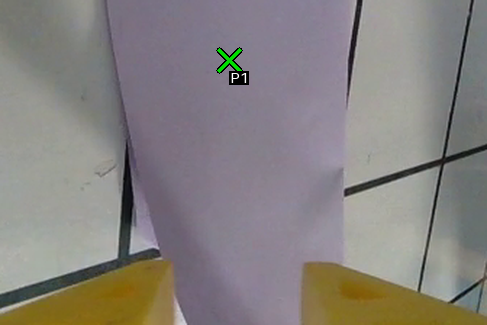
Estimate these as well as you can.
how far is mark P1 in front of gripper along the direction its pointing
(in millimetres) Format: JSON {"answer_mm": 93}
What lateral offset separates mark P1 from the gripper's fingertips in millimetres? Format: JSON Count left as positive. {"left_mm": 1}
